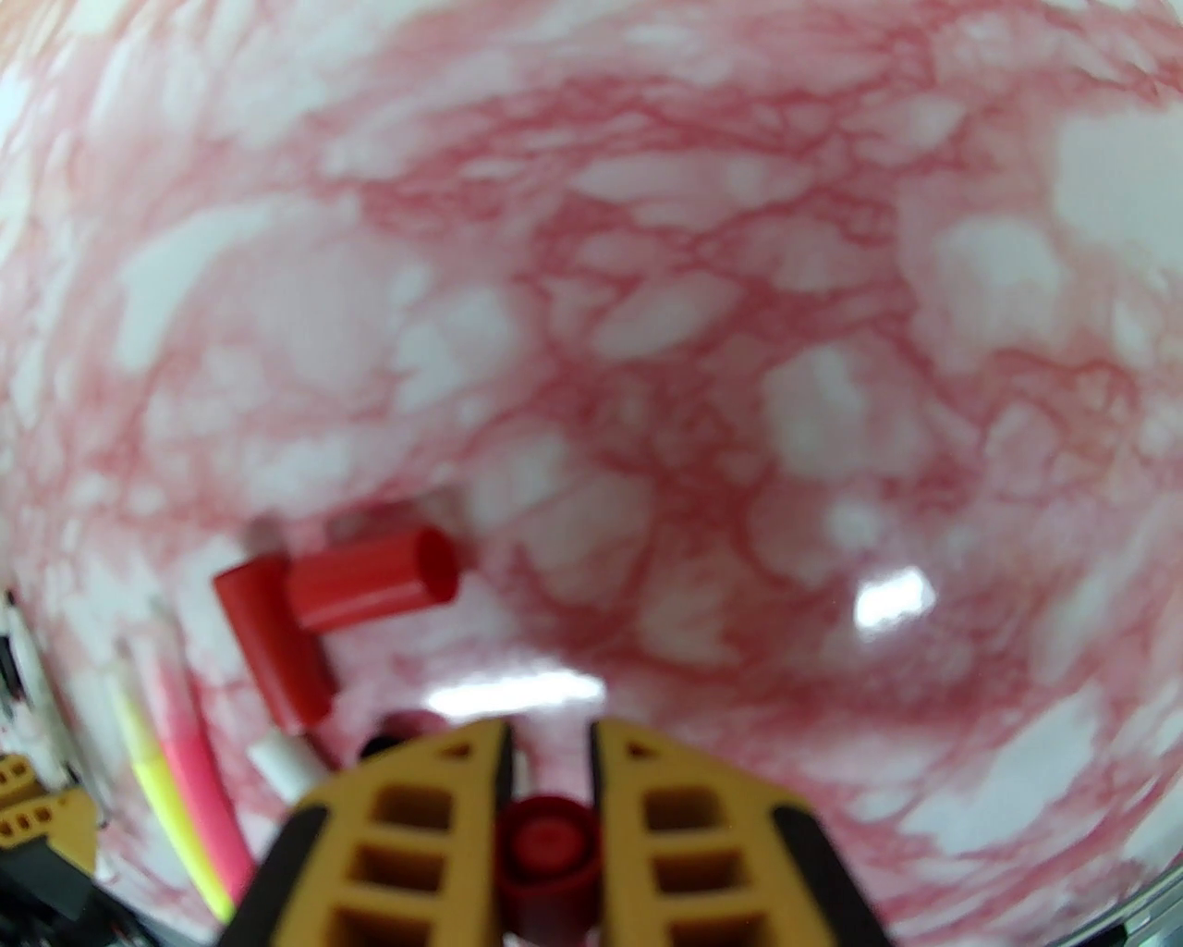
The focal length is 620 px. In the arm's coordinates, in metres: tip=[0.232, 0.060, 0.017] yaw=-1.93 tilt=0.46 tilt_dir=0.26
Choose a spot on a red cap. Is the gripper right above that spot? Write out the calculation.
Red cap: pixel (363, 580)
Where the gripper would land: (570, 752)
Offset right in the image ≈ -0.038 m
Offset up in the image ≈ 0.025 m
Image right, in the arm's axes = (cos(yaw), sin(yaw)) = (cos(-1.93), sin(-1.93)) = (-0.352, -0.936)
Image up, in the arm's axes = (-sin(yaw), cos(yaw)) = (0.936, -0.352)
Move = offset right × image right + offset up × image up = -0.038 × (-0.352, -0.936) + 0.025 × (0.936, -0.352) = (0.037, 0.027) m
New position = tip + move = (0.232, 0.060) + (0.037, 0.027) = (0.269, 0.087) m
Distance to move = √(0.037² + 0.027²) = 0.046 m
Lined up (within 0.02 m)? 0.046 ≥ 0.02, so no
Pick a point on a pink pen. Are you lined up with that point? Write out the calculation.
Pink pen: pixel (158, 652)
Where the gripper would land: (570, 752)
Offset right in the image ≈ -0.124 m
Offset up in the image ≈ -0.014 m, after correcting for the viewing angle (in raw pixels, the point is above the landing spot)
Image right, in the arm's axes = (cos(yaw), sin(yaw)) = (cos(-1.93), sin(-1.93)) = (-0.352, -0.936)
Image up, in the arm's axes = (-sin(yaw), cos(yaw)) = (0.936, -0.352)
Move = offset right × image right + offset up × image up = -0.124 × (-0.352, -0.936) + (-0.014) × (0.936, -0.352) = (0.031, 0.121) m
New position = tip + move = (0.232, 0.060) + (0.031, 0.121) = (0.263, 0.181) m
Distance to move = √(0.031² + 0.121²) = 0.125 m
Lined up (within 0.02 m)? 0.125 ≥ 0.02, so no
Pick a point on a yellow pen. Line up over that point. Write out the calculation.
Yellow pen: pixel (150, 764)
Where the gripper would land: (570, 752)
Offset right in the image ≈ -0.153 m
Offset up in the image ≈ -0.066 m
Image right, in the arm's axes = (cos(yaw), sin(yaw)) = (cos(-1.93), sin(-1.93)) = (-0.352, -0.936)
Image up, in the arm's axes = (-sin(yaw), cos(yaw)) = (0.936, -0.352)
Move = offset right × image right + offset up × image up = -0.153 × (-0.352, -0.936) + (-0.066) × (0.936, -0.352) = (-0.008, 0.166) m
New position = tip + move = (0.232, 0.060) + (-0.008, 0.166) = (0.224, 0.226) m
Distance to move = √((-0.008)² + 0.166²) = 0.166 m
Lined up before moving (within 0.02 m)? 0.166 ≥ 0.02, so no
